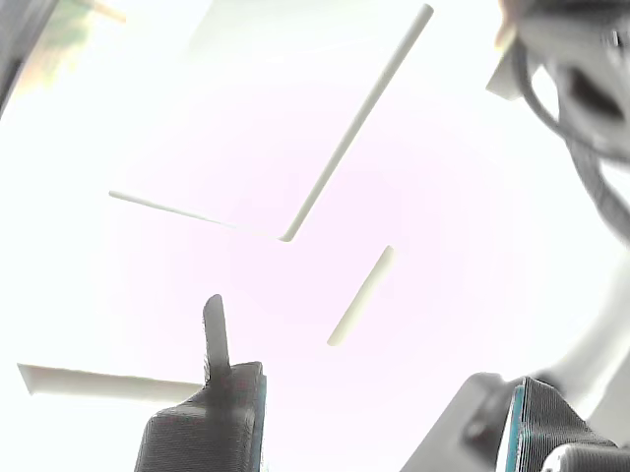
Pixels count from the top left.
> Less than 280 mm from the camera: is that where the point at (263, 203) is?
Yes.
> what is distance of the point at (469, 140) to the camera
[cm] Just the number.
26.5
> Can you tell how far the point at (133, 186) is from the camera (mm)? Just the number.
187
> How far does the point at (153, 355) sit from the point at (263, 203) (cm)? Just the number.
6.3
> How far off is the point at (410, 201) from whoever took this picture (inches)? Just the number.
10.4
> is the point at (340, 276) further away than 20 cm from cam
Yes.
